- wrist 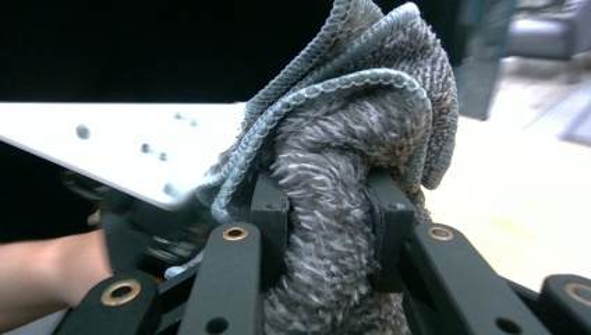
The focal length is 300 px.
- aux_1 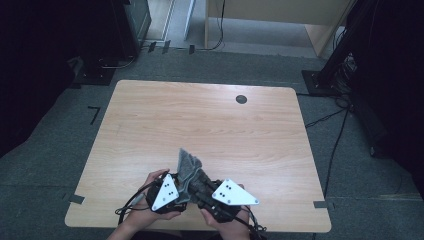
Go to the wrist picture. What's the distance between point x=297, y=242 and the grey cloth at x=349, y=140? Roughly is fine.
31 mm
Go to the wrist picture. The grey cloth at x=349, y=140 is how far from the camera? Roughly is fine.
83 mm
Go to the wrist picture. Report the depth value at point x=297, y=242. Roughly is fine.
75 mm
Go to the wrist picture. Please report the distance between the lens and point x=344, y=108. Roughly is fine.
85 mm
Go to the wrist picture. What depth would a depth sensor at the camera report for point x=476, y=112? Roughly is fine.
1727 mm
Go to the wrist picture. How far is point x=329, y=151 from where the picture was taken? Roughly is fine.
84 mm
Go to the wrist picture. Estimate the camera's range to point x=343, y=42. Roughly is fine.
89 mm
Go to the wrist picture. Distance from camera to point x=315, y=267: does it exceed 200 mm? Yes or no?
no
